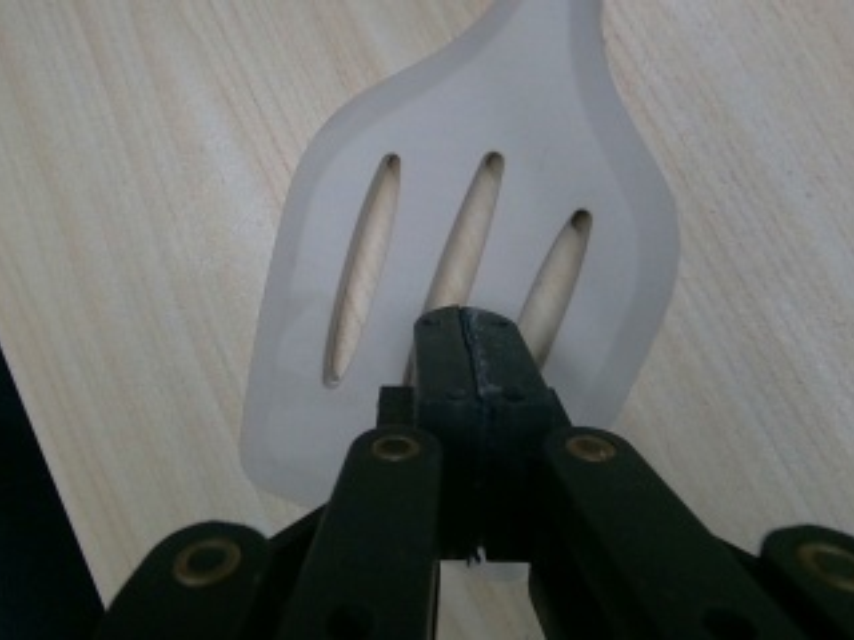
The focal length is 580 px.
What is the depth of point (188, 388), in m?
0.123
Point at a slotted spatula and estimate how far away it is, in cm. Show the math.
Pixel: (500, 126)
Endpoints: (268, 289), (663, 183)
Size in pixels = sqrt((663 - 268)^2 + (289 - 183)^2) = 409 px
Real size ≈ 8.1 cm
Distance = focal length * real size / size in pixels = 580 * 8.1 / 409 = 11.5 cm
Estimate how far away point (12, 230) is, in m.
0.131
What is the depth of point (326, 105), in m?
0.121
